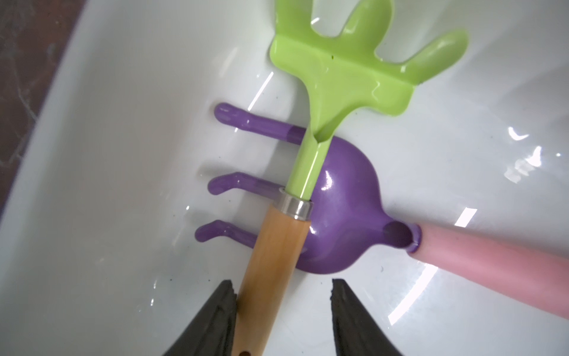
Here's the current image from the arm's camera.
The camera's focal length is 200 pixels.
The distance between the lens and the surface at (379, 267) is 0.111 m.
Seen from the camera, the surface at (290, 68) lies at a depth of 0.098 m.
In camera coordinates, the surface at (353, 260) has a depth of 0.109 m.
